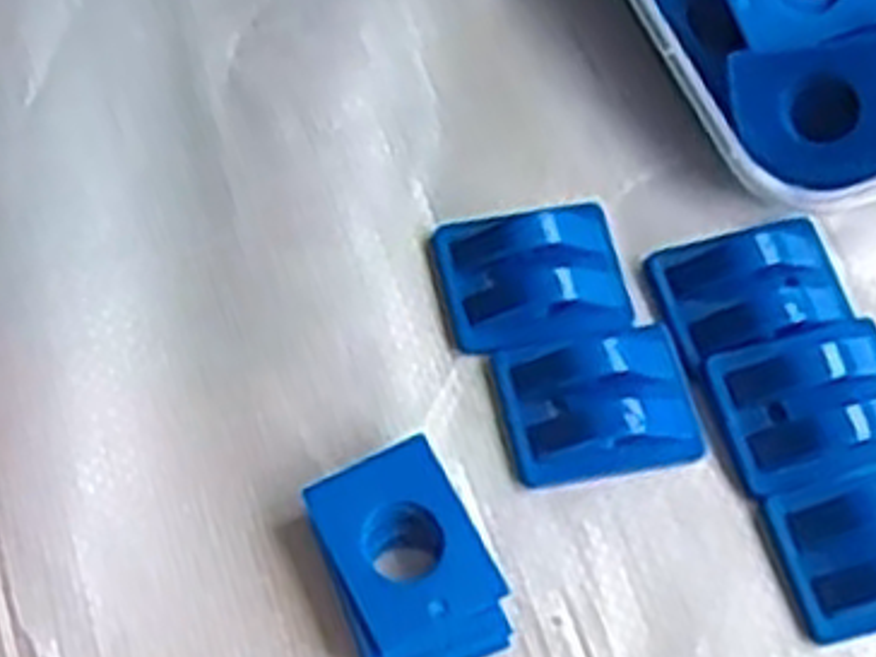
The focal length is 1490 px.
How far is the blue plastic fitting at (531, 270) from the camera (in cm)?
36.8
